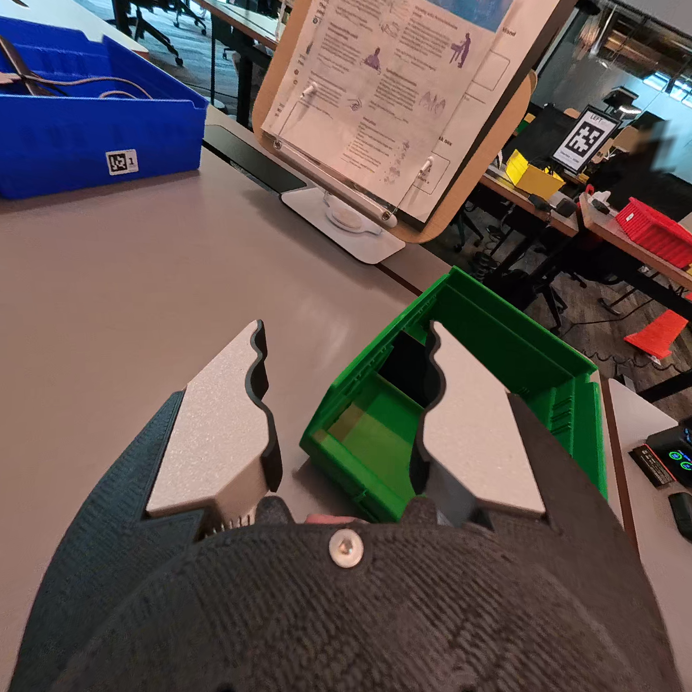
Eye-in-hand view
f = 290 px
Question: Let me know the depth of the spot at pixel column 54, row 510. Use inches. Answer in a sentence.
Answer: I'd estimate 7.4 inches.

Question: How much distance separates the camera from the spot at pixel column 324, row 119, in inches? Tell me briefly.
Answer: About 16.2 inches.

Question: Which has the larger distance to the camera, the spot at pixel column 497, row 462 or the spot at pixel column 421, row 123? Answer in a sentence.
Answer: The spot at pixel column 421, row 123 sits farther back.

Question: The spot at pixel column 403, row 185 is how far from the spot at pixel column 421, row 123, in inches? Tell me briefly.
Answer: About 3.1 inches apart.

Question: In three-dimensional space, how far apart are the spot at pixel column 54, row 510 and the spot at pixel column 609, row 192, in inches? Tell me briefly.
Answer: About 97.6 inches apart.

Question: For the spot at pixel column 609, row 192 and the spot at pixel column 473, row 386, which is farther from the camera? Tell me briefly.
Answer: Looks like the spot at pixel column 609, row 192.

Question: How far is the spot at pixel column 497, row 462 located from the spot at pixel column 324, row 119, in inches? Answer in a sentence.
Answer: My estimate is 19.4 inches.

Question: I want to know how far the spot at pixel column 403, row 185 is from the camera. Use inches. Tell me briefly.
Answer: Maybe 15.8 inches.

